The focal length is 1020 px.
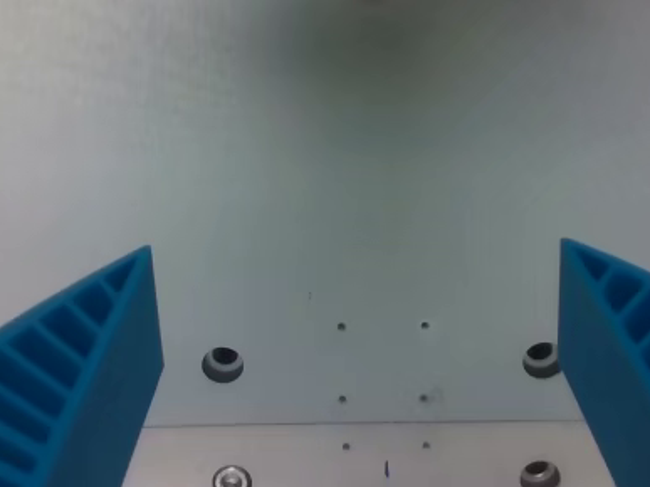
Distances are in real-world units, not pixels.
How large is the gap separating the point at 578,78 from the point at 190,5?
153 millimetres

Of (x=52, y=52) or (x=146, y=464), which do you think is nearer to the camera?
(x=52, y=52)

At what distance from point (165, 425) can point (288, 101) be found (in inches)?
6.53

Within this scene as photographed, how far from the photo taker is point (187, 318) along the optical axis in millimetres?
447

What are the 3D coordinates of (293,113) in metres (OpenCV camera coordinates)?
(-0.013, -0.052, 0.405)

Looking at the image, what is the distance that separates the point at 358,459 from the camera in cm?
47.8

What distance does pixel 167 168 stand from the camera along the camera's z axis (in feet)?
1.37

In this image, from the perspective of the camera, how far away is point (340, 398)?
1.537 ft

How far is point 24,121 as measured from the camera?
40.8 cm

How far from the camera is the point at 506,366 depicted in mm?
457

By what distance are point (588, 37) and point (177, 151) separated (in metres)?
0.17

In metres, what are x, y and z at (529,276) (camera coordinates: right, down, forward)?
(0.088, 0.014, 0.437)

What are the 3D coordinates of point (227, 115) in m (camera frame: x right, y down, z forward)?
(-0.039, -0.051, 0.406)

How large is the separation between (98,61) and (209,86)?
0.143 feet

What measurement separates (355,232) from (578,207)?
0.09 m

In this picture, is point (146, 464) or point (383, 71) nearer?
point (383, 71)

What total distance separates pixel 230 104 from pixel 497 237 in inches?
4.92

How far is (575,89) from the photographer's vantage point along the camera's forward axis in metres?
0.40

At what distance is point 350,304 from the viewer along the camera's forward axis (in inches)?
17.46

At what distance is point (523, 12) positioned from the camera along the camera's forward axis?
387 millimetres
